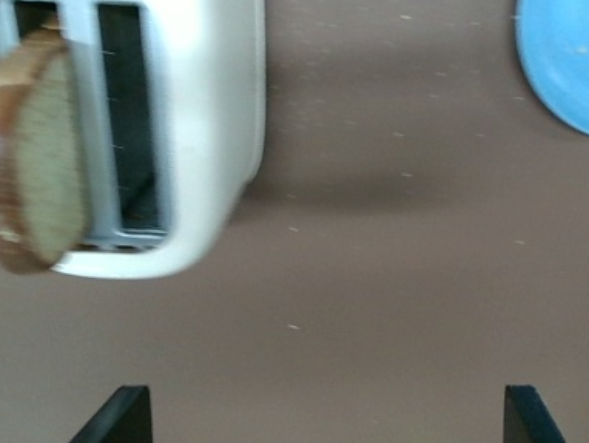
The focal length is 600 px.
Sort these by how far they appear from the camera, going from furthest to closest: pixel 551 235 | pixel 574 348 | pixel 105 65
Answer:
pixel 574 348
pixel 551 235
pixel 105 65

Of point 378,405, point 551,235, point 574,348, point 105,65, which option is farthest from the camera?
point 378,405

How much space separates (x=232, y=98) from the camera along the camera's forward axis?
356mm

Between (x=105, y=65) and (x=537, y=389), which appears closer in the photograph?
(x=105, y=65)

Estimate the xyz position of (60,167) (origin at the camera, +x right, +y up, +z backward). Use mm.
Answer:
(-115, 27, -310)

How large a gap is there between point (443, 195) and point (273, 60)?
17.9cm

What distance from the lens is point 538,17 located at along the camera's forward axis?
413 mm

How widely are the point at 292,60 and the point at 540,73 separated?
0.191 metres

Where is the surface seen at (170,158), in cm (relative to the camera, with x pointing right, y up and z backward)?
(-6.6, 3.5, -33.0)

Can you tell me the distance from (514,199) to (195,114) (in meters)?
0.297

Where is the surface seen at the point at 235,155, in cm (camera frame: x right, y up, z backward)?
(-3.7, 4.2, -38.4)

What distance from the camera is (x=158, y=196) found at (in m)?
0.368

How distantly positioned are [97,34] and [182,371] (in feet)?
1.244

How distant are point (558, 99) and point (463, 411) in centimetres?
32.9

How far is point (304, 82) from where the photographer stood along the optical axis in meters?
0.467

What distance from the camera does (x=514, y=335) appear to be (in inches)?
21.74

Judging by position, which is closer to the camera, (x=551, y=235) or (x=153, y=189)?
(x=153, y=189)

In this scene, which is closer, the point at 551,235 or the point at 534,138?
the point at 534,138

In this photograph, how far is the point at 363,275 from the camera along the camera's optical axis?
539 millimetres

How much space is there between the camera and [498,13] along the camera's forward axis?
1.401ft

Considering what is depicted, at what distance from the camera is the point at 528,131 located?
1.525 ft

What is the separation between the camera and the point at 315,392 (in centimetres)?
60.3

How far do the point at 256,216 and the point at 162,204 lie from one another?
183mm
